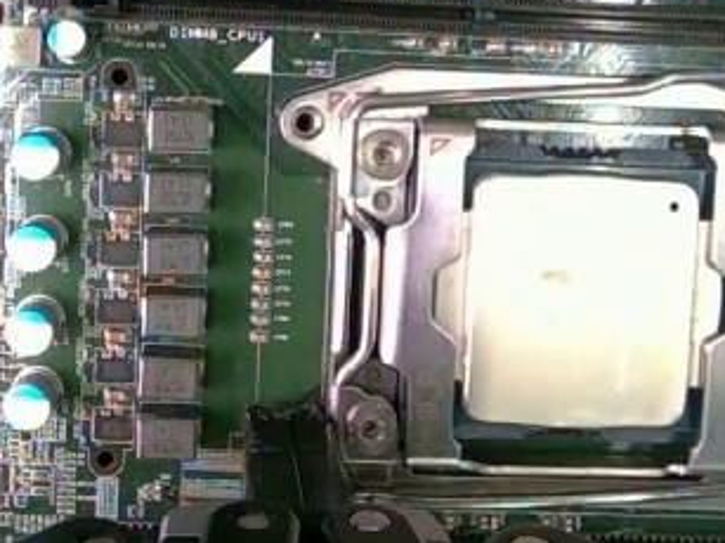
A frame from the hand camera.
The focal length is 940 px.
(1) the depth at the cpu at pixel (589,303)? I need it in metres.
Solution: 0.157 metres
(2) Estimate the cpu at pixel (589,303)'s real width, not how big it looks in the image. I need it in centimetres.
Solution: 4.0 centimetres
